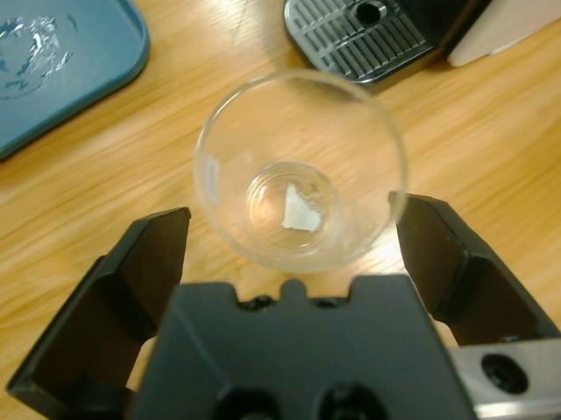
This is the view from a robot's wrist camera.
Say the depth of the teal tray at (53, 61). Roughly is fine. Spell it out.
seventeen centimetres
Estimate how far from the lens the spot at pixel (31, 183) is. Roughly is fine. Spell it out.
sixteen centimetres
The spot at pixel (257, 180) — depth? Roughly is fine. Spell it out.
seventeen centimetres
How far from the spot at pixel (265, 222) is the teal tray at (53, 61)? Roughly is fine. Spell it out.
eighteen centimetres
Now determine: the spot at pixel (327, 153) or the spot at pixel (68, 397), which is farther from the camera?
the spot at pixel (327, 153)
